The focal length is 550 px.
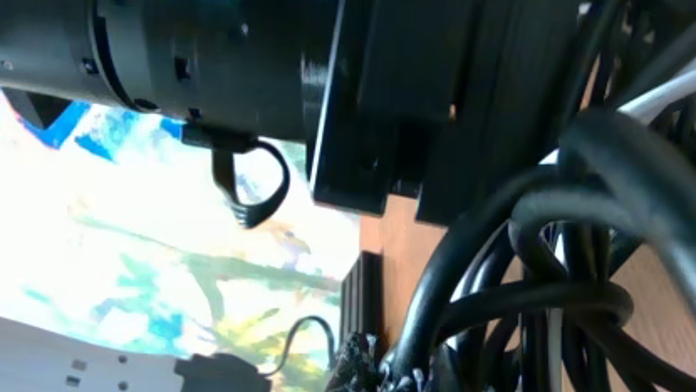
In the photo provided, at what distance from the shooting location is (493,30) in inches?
3.74

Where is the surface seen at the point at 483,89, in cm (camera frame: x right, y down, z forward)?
(2.5, -2.0, 9.8)

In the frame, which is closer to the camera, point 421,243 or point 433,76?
point 433,76

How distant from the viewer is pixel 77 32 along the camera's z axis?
119 millimetres

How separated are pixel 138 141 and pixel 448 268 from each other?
958 millimetres

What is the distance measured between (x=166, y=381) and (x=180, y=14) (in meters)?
0.333

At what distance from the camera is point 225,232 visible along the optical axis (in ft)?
3.629

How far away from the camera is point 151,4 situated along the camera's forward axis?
0.112 metres

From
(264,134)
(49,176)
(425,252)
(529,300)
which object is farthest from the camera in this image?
(49,176)

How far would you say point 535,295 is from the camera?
9.0 centimetres

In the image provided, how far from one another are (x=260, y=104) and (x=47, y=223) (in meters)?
1.141

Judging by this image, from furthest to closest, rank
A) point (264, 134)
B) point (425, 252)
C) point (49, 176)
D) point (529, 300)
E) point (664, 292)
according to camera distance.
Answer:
1. point (49, 176)
2. point (425, 252)
3. point (664, 292)
4. point (264, 134)
5. point (529, 300)

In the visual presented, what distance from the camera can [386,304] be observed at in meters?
0.515

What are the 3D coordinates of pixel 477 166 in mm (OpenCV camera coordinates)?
(25, -6, 104)

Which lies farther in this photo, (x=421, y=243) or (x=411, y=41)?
(x=421, y=243)

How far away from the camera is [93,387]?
0.359m

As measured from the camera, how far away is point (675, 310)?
0.685 feet

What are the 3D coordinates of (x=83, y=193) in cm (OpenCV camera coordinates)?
(-49.4, -0.5, 105.2)

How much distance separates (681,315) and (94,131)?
0.952m

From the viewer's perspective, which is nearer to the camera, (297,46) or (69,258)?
(297,46)

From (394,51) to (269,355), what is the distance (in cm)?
135.1

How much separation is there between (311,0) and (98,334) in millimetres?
1411

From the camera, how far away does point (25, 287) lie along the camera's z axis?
4.059 feet
